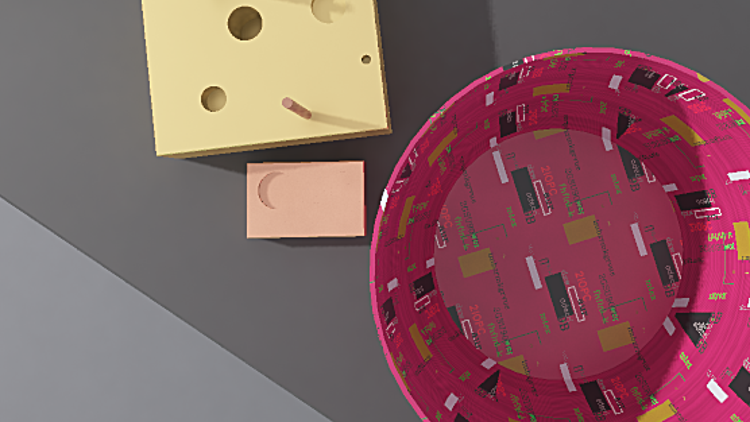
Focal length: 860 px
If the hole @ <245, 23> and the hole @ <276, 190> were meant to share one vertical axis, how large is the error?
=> 0.092 metres.
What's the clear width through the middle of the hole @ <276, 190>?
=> 0.021 metres.
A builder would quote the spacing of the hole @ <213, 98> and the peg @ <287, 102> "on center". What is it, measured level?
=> 0.051 metres.
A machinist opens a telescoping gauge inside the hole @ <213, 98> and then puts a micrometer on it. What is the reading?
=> 0.014 metres.
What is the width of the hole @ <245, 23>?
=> 0.019 metres.
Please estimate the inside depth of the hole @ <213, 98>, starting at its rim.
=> 0.014 metres.
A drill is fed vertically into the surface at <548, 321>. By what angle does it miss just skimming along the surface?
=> 90 deg.
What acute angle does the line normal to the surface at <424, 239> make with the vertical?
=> 67 deg.
